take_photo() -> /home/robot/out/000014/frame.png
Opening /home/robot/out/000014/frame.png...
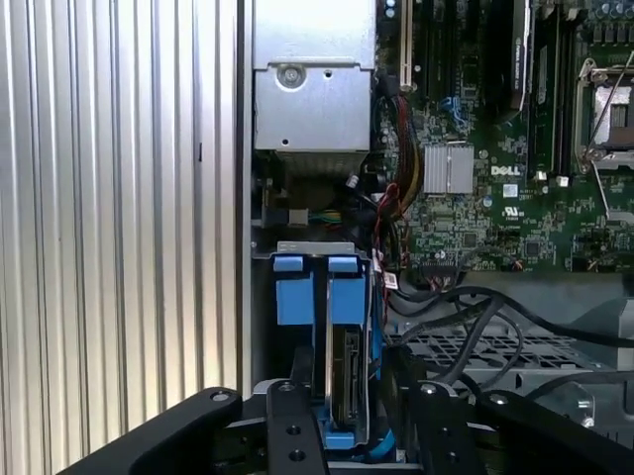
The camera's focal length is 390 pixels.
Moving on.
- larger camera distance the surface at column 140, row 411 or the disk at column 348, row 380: the surface at column 140, row 411
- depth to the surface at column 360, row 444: 0.23 m
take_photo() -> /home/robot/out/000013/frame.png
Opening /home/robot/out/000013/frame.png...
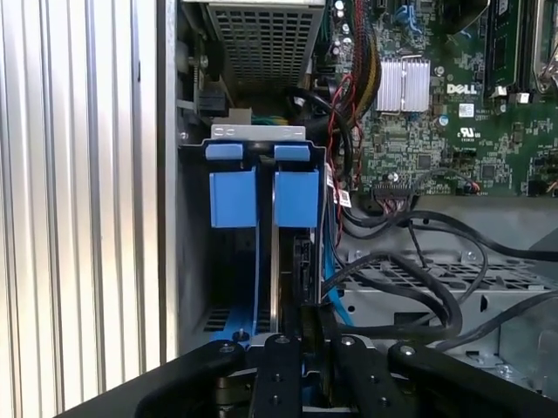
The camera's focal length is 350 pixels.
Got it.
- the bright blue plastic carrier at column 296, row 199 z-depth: 0.16 m
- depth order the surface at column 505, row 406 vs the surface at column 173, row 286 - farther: the surface at column 173, row 286
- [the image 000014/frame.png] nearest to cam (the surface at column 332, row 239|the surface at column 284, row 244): the surface at column 284, row 244
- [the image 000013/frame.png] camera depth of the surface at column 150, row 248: 0.32 m
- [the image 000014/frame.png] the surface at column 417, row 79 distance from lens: 0.35 m
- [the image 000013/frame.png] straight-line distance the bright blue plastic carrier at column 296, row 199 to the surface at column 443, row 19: 0.23 m
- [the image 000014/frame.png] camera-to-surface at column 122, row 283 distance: 0.38 m
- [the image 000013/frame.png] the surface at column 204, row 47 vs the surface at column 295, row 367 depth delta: 0.09 m
